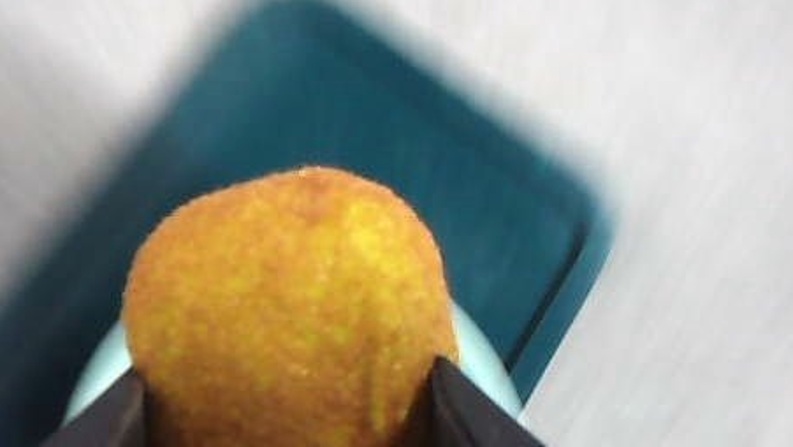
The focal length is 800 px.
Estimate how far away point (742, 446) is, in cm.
28.7
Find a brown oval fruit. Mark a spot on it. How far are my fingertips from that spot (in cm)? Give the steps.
Where the fingertips would meet: at (297, 386), depth ≈ 12.3 cm
Brown oval fruit: at (287, 308), depth ≈ 10.6 cm
Ahead = object depth − fingertip depth = 10.6 − 12.3 = -1.7 cm
Right of the fingertips ≈ -0.1 cm
Down from the fingertips ≈ -1.4 cm
Distance = √(ahead² + right² + down²) = √((-1.7)² + (-0.1)² + (-1.4)²) = 2.2 cm
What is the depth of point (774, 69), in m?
0.335
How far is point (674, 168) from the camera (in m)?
0.315
